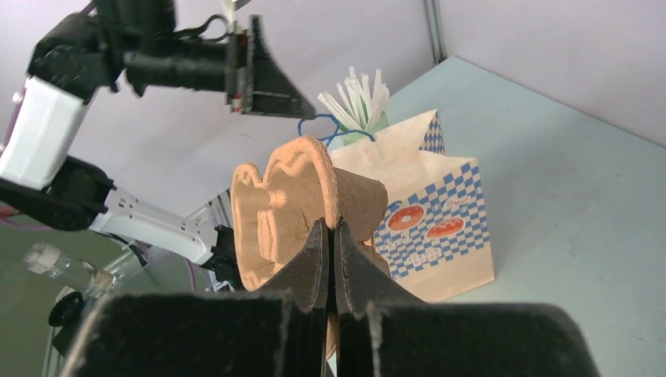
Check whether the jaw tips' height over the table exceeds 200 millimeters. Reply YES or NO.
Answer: YES
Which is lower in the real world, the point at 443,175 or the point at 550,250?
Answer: Of the point at 443,175 and the point at 550,250, the point at 550,250 is lower.
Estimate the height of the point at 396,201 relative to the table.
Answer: The point at 396,201 is 277 millimeters above the table.
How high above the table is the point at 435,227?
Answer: Relative to the table, the height of the point at 435,227 is 193 millimeters.
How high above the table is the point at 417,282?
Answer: The point at 417,282 is 88 millimeters above the table.
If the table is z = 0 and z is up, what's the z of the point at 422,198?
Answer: Relative to the table, the height of the point at 422,198 is 260 millimeters.
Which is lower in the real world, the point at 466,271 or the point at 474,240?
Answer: The one that's lower is the point at 466,271.
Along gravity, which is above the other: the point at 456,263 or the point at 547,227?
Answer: The one that's higher is the point at 456,263.
